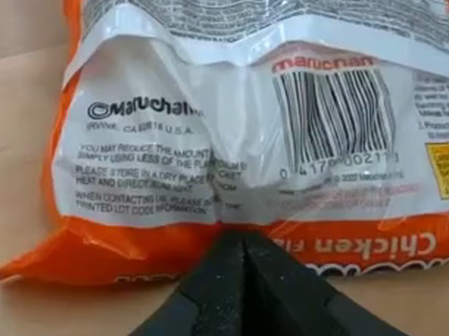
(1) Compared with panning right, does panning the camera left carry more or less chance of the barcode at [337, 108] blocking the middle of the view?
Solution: less
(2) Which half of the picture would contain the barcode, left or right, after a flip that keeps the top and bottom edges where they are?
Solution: left
